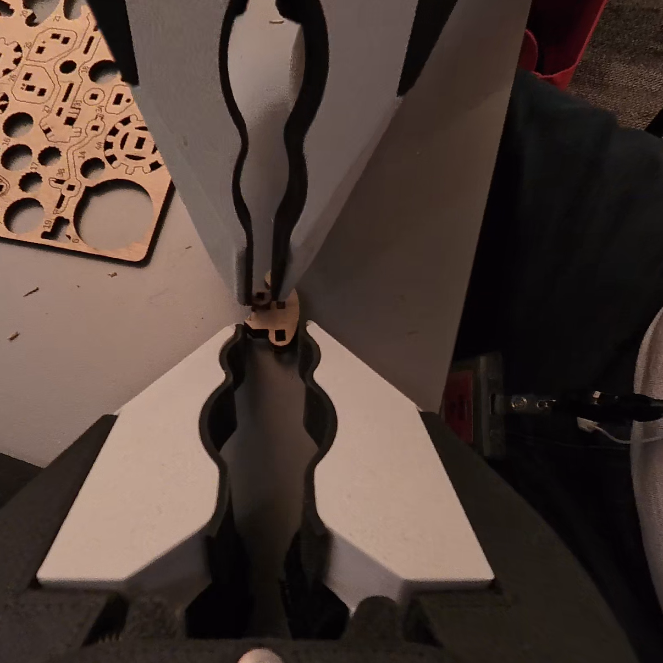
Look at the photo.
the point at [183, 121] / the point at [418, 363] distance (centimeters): 10.1
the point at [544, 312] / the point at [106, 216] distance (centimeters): 27.2
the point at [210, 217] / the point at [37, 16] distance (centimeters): 17.9
